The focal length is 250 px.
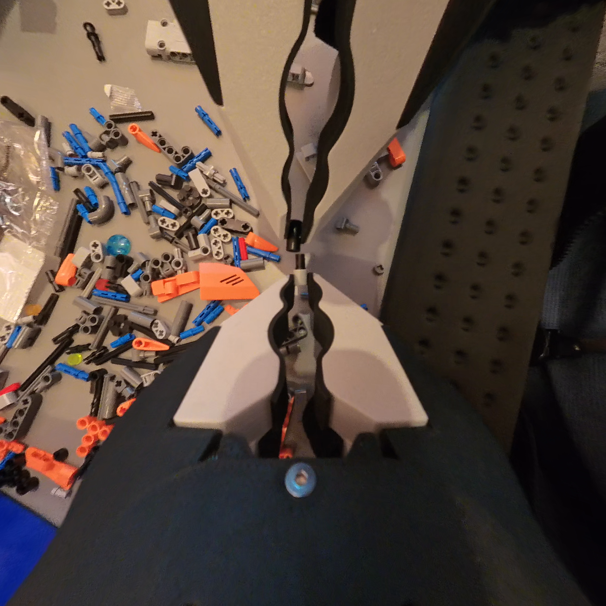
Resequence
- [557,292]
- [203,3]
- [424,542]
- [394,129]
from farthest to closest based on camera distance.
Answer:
[557,292] > [394,129] > [203,3] > [424,542]

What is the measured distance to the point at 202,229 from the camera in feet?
0.588

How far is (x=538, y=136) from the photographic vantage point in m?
0.168

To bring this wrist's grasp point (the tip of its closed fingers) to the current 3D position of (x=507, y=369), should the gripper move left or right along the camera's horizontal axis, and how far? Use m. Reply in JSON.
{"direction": "right", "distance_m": 0.129}

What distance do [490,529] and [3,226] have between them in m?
0.285

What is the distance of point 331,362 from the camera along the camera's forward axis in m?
0.079

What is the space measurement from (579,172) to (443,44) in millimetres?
174

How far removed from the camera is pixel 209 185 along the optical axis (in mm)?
184

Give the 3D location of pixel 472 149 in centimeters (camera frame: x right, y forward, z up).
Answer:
(11.1, 16.7, 10.1)

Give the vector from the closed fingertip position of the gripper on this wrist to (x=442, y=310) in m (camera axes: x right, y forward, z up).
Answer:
(0.088, 0.010, -0.020)

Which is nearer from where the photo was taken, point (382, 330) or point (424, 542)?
point (424, 542)

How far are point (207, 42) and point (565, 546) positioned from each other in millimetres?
291

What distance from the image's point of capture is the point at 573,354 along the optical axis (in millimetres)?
159

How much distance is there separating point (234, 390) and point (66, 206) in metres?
0.213

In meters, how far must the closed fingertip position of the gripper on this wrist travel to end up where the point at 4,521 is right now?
0.242

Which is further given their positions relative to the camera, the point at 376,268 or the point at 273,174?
the point at 376,268

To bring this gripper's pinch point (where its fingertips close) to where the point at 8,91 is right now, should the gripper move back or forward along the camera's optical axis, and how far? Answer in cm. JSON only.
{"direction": "forward", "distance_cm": 3.7}

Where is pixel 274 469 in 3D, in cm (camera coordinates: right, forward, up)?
(-0.6, 5.1, -3.3)

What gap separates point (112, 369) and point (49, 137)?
175 millimetres

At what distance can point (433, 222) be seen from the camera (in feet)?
0.542

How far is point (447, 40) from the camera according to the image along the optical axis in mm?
72

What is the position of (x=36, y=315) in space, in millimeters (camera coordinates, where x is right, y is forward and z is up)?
(-188, 179, -9)

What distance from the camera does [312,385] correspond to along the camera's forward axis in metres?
0.179

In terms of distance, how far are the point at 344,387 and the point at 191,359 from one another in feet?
0.159

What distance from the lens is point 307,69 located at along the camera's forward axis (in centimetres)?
19.1

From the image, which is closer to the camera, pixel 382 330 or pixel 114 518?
pixel 114 518

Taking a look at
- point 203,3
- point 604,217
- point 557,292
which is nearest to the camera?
point 203,3
